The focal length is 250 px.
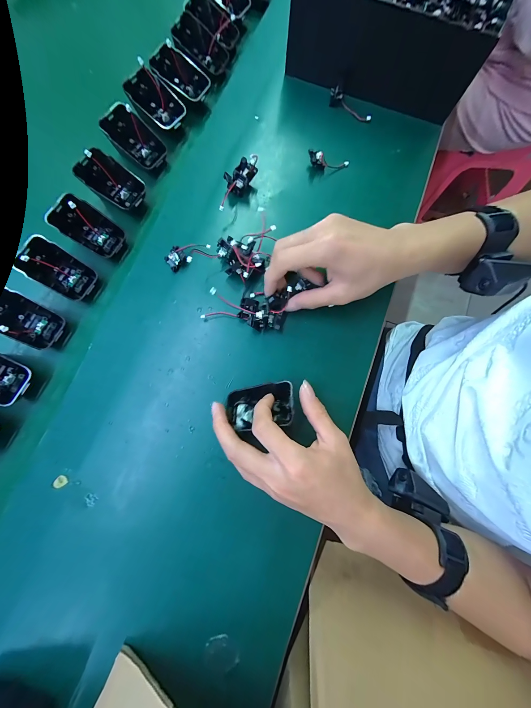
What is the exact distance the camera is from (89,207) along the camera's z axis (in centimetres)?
28.0

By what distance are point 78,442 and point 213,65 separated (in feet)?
1.703

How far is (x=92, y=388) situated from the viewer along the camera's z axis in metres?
0.269

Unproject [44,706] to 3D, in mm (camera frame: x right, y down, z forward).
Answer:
(-189, 301, 212)

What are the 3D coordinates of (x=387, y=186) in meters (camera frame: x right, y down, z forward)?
(0.160, -0.220, 0.327)

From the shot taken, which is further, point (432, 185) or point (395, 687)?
point (432, 185)

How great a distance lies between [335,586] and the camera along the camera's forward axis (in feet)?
0.891

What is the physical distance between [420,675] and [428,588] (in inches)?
3.38

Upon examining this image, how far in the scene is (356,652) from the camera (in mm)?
234

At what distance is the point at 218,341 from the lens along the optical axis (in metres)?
0.279

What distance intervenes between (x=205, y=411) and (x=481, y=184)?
148.1 centimetres

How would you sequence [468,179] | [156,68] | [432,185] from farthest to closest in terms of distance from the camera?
[468,179] → [432,185] → [156,68]

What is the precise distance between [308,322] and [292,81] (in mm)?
347

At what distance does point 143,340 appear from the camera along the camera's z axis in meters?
0.278

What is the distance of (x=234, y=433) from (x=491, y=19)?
55.0 cm

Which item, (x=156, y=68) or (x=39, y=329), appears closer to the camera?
(x=39, y=329)

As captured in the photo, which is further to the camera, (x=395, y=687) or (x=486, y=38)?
(x=486, y=38)

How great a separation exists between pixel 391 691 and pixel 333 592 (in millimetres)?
74

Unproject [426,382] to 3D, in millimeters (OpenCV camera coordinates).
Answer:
(200, 35, 310)

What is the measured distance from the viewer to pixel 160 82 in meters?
0.315

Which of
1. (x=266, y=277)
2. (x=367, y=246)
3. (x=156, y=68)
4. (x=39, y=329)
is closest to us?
(x=367, y=246)

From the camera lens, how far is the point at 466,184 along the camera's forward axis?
3.495 feet

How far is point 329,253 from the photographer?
210mm
